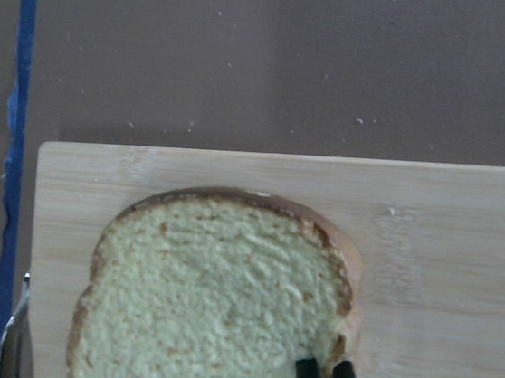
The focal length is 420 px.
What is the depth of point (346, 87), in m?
0.182
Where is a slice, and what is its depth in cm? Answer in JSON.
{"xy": [218, 282], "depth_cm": 15.3}
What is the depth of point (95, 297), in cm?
16.3
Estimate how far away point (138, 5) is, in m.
0.202
